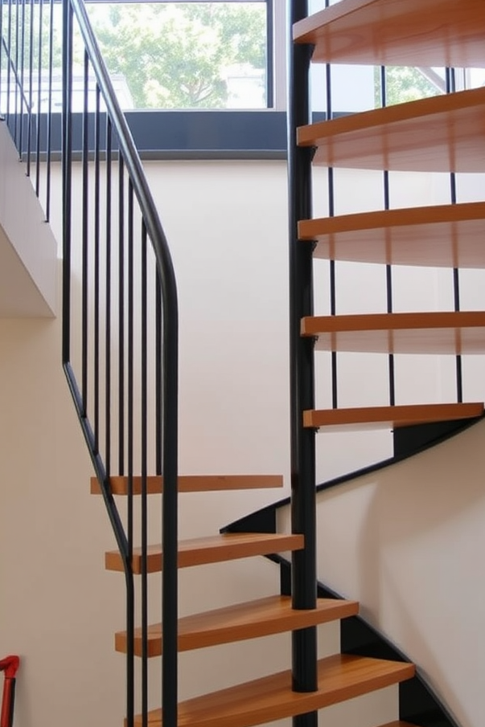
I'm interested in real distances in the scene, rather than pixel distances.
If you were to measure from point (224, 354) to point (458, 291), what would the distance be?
90cm

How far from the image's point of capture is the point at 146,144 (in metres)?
3.55

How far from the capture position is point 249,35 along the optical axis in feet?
13.4

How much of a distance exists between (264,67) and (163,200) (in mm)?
955

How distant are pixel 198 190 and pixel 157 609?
1.58 meters

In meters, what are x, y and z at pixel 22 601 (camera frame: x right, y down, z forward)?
(-0.80, 0.87, 3.30)

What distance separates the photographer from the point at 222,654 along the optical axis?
3239 mm

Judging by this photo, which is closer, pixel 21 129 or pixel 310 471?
pixel 310 471

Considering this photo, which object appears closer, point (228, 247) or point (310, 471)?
point (310, 471)

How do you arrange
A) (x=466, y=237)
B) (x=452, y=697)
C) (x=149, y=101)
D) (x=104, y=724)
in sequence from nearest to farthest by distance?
(x=466, y=237) < (x=452, y=697) < (x=104, y=724) < (x=149, y=101)

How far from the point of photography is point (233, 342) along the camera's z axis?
341 cm

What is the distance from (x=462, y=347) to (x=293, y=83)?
883mm

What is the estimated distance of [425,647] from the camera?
280 cm

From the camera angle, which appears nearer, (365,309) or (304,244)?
(304,244)

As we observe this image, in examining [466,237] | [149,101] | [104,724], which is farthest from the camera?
[149,101]

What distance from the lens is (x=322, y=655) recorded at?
124 inches

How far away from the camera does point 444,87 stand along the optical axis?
3.69 metres

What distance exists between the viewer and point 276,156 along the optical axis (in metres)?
3.51

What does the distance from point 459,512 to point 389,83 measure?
7.94ft

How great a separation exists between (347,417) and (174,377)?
0.57 m

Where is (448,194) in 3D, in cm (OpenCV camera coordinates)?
(78, -65, 342)

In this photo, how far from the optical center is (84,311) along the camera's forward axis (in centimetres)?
250

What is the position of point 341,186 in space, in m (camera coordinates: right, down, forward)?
(0.39, -0.69, 3.53)
